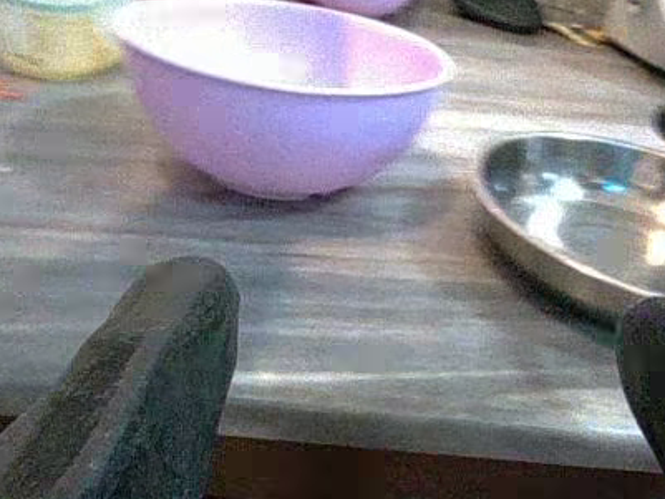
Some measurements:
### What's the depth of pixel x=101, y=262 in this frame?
Close to 24.7 cm.

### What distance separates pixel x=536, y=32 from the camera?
Pixel x=536, y=32 sits about 72.5 cm away.

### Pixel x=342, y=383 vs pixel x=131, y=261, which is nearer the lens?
Pixel x=342, y=383 is nearer.

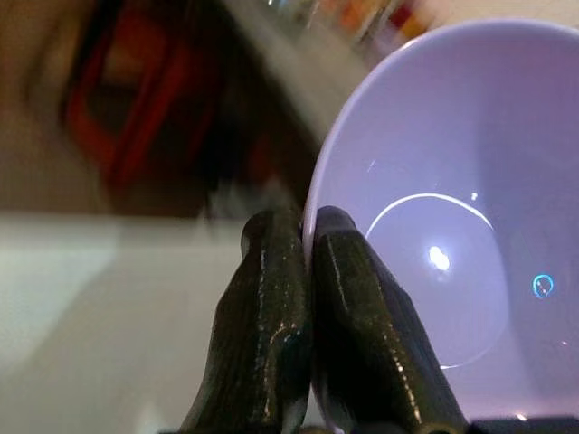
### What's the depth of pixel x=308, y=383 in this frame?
Close to 6.1 cm.

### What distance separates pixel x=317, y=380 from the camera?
Pixel x=317, y=380 sits about 6.8 cm away.

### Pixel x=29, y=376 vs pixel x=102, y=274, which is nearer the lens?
Pixel x=29, y=376 is nearer.

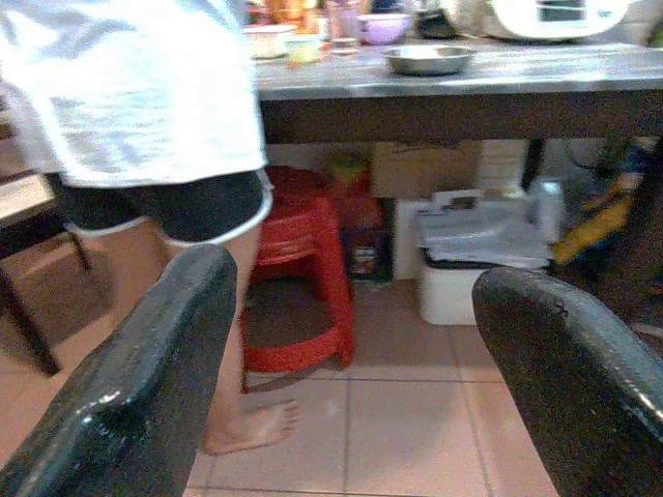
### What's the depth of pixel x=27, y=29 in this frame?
Close to 47.9 cm.

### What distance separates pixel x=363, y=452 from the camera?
Pixel x=363, y=452 sits about 91.8 cm away.

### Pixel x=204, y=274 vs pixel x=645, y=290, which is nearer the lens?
Pixel x=204, y=274 is nearer.

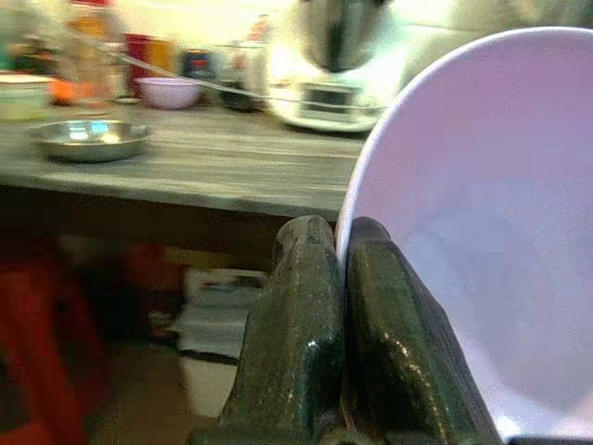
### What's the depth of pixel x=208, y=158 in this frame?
Close to 57.6 cm.

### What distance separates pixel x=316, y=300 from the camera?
Pixel x=316, y=300 sits about 6.2 cm away.

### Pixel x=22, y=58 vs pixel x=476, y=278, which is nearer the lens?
Pixel x=476, y=278 is nearer.

